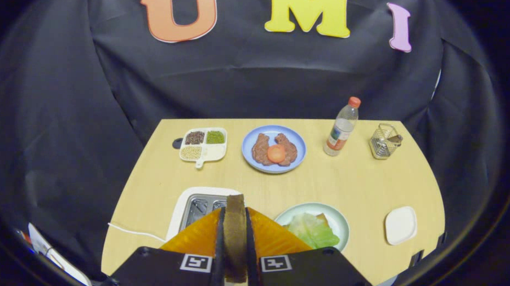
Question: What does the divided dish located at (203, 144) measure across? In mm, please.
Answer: 163 mm

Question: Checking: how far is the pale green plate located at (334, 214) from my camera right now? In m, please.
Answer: 0.353 m

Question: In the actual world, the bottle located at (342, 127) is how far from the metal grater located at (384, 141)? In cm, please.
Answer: 20.8 cm

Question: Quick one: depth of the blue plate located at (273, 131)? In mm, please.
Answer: 627 mm

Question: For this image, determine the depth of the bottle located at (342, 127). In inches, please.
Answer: 17.8 in

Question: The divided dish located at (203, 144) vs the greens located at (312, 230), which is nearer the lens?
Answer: The greens

